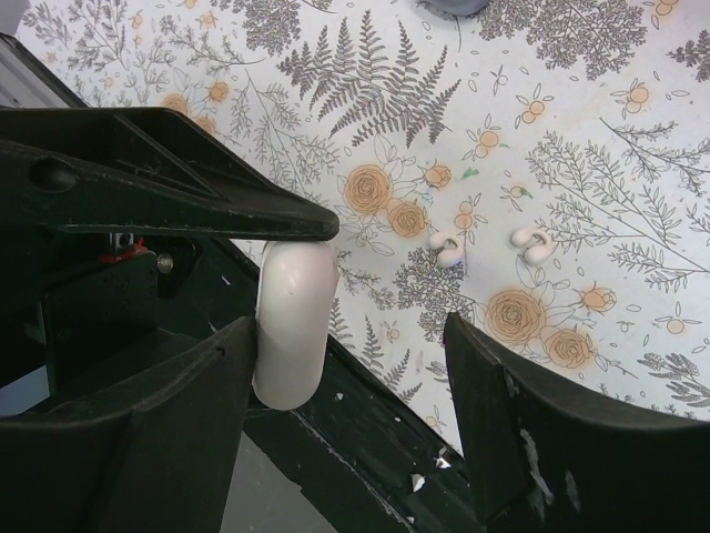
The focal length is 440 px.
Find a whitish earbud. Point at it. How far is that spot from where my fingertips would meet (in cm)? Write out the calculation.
Where the fingertips would meet: at (351, 327), depth ≈ 14.9 cm
Whitish earbud: at (534, 239), depth ≈ 30.3 cm
Ahead = object depth − fingertip depth = 30.3 − 14.9 = 15.4 cm
Right of the fingertips ≈ 12.6 cm
Down from the fingertips ≈ -4.1 cm
Straight-line distance = √(ahead² + right² + down²) = √(15.4² + 12.6² + (-4.1)²) = 20.3 cm
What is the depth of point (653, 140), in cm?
27.5
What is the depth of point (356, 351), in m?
0.359
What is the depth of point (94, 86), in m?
0.457
